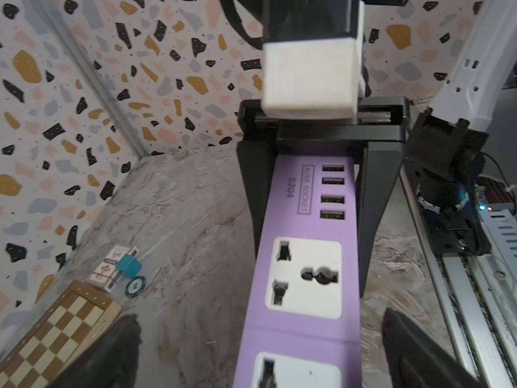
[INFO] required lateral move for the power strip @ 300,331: Right.
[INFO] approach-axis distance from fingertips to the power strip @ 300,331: 0.3 in.
